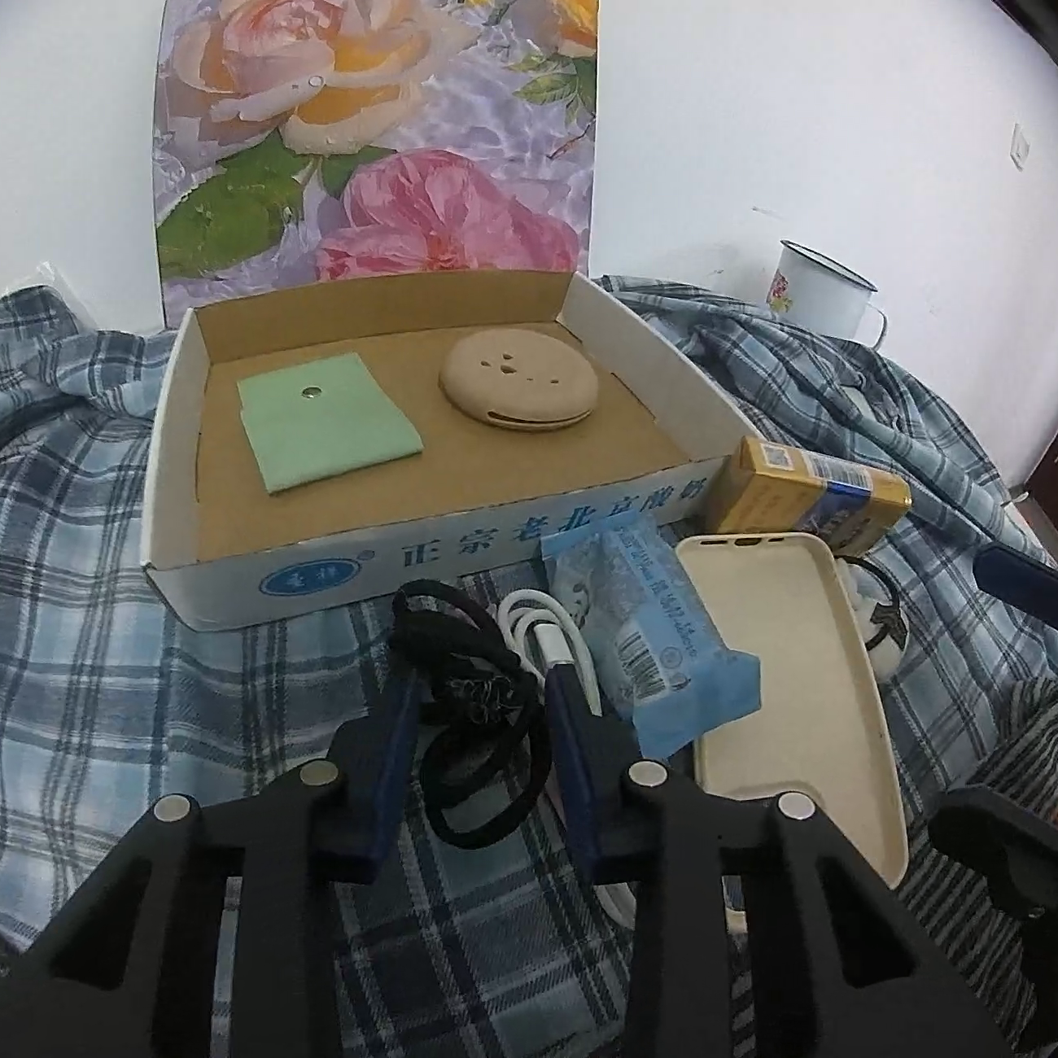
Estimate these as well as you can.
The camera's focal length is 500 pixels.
Q: Hey, in this wrist-cam shot, is the beige phone case located at 793,701 down or up from the white enamel mug?
A: Down.
Q: In the camera's frame, what displacement brings the round beige puff located at 520,381 to where the green cloth square located at 325,420 is? Give left/right, up/down and forward/back. Answer in cm.
A: Left by 9.1 cm / down by 2.4 cm / back by 2.3 cm.
Q: From the camera's point of view, does the beige phone case located at 793,701 need to move closer or farther to get to the green cloth square?
A: Farther.
Q: The beige phone case located at 793,701 is the goal: which vertical direction on screen gets the floral board located at 369,139 there?
A: Down.
Q: Toward the green cloth square: does the blue tissue pack go closer to the camera or farther from the camera?
A: Farther.
Q: Given that the white enamel mug won't move, must the green cloth square go left or right to reach it?
A: Right.
Q: Suppose the blue tissue pack doesn't move. Would the white enamel mug have to travel farther from the camera or closer to the camera to reach it?
A: Closer.
Q: To get the floral board located at 369,139 onto the blue tissue pack, is the required image direction down or up?
A: Down.
